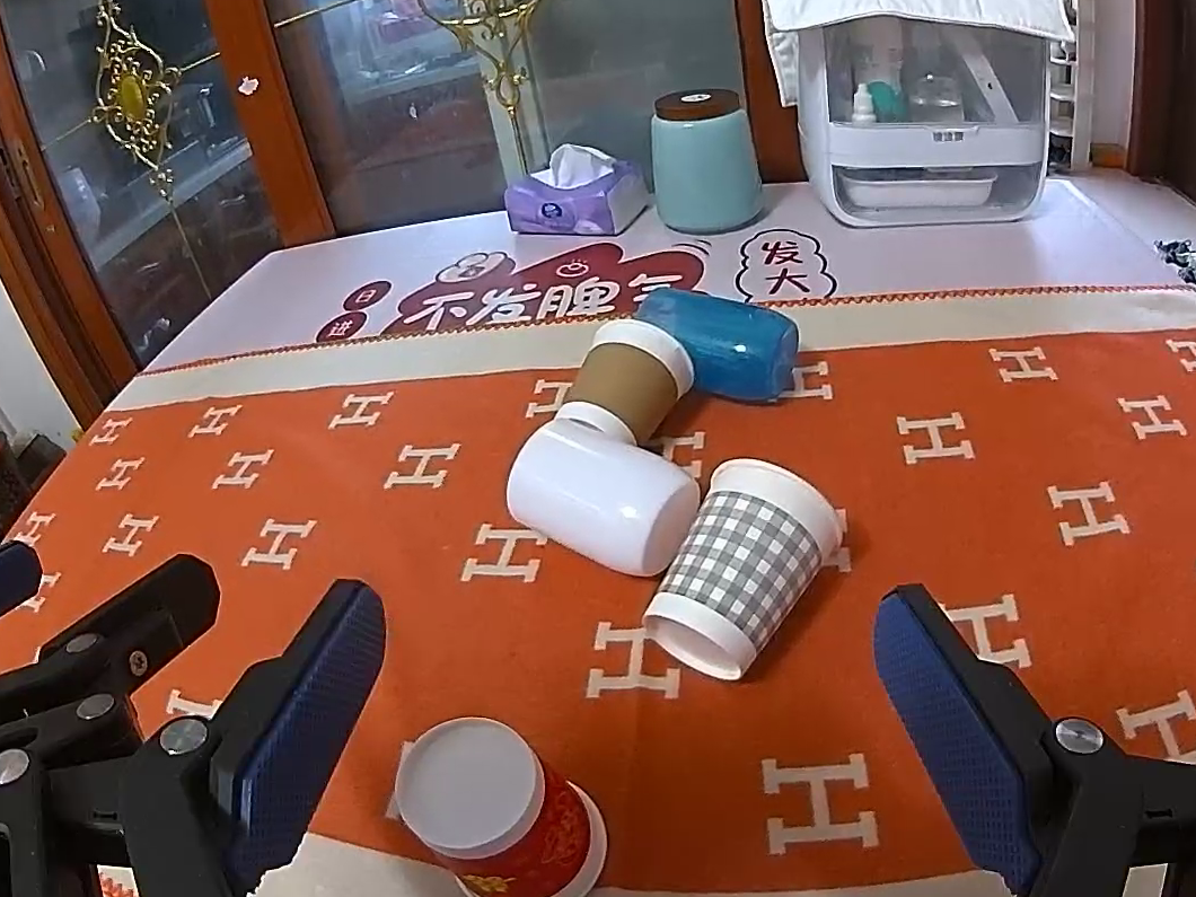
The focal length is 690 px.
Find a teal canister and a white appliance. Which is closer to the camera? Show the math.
Teal canister: at (704, 164), depth ≈ 67.7 cm
White appliance: at (928, 135), depth ≈ 59.8 cm
Compare the depths: 59.8 < 67.7
Closer: white appliance
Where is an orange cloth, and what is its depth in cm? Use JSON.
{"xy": [1052, 542], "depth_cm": 34.1}
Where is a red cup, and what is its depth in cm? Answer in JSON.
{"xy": [504, 818], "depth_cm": 20.6}
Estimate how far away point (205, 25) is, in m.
0.804
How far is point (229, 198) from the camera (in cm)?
102.6
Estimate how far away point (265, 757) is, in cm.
7.0
